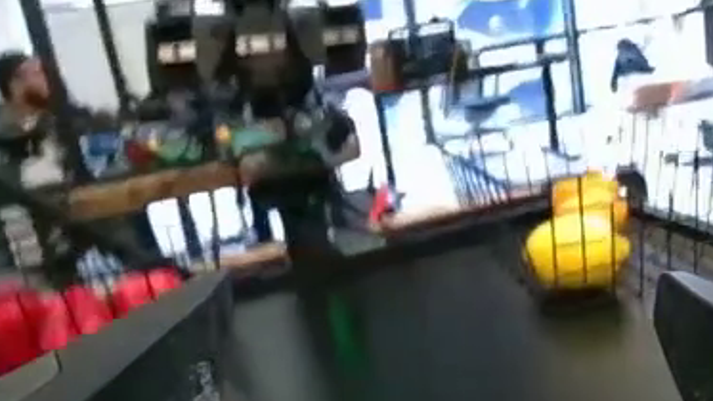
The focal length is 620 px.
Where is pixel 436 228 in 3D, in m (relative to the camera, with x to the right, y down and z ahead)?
(0.104, 0.035, 0.786)

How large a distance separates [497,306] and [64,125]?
6.075 feet

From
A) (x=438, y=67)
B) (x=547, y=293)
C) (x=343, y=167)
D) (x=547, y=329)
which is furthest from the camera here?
(x=438, y=67)

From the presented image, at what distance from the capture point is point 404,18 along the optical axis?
3759mm

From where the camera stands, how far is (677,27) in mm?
3777

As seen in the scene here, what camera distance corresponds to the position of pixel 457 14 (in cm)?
378.9

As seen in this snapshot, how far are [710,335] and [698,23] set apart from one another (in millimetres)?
4385

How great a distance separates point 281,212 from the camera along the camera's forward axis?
73.3 cm

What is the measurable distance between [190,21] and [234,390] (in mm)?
308

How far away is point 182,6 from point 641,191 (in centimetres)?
56.2

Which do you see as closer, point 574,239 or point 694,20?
point 574,239

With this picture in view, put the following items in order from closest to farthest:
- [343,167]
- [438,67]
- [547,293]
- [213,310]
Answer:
1. [213,310]
2. [547,293]
3. [343,167]
4. [438,67]

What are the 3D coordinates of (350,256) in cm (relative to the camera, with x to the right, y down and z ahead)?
(-0.5, 6.6, 73.6)

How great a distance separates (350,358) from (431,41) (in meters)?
3.39

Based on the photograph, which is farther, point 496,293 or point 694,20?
point 694,20

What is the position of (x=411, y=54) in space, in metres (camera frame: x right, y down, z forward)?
(0.337, -0.873, 3.690)

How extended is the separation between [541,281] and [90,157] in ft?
6.07

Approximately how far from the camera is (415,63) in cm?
371.1

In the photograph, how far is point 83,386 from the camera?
6.8 cm

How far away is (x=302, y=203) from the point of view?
720mm

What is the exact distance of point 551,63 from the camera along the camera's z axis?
383.4cm

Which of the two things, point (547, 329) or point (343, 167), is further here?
point (343, 167)

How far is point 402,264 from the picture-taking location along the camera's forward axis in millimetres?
702
